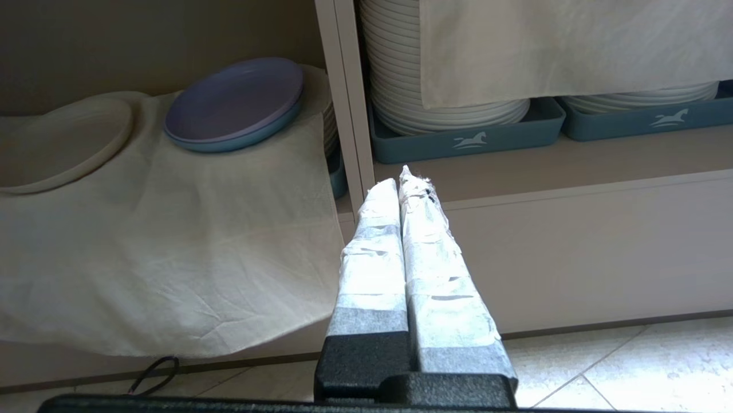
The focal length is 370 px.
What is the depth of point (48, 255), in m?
0.460
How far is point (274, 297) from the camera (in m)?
0.493
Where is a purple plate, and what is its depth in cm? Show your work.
Position in the image: (232, 102)
Endpoints: (169, 135), (300, 69)
Span in pixels = sqrt((300 - 169)^2 + (135 - 69)^2) = 147 px
Physical span: about 18.9 cm
Distance = focal length * physical span / span in pixels = 370 * 18.9 / 147 = 47.6 cm
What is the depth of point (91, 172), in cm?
46.6
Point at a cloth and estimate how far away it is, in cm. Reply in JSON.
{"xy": [169, 258], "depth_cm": 46.1}
